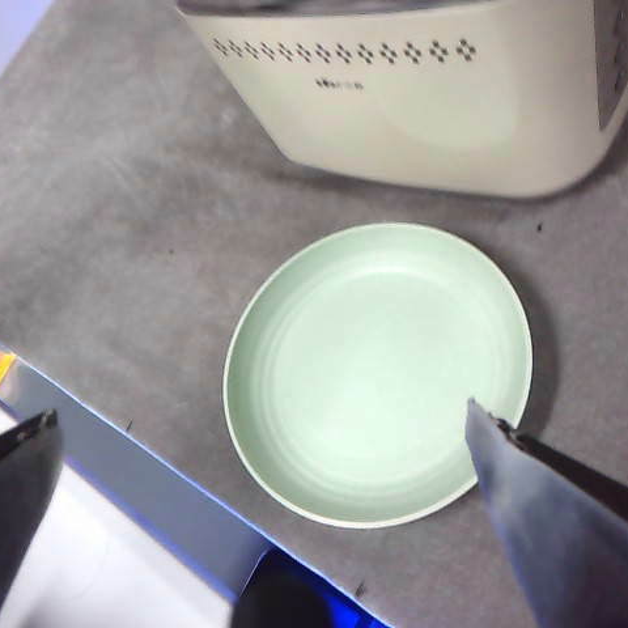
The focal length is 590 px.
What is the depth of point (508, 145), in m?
0.33
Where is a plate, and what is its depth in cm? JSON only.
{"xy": [274, 293], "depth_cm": 43.1}
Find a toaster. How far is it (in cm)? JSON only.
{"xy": [431, 92], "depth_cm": 31.3}
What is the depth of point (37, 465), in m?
0.11
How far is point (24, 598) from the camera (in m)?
0.45
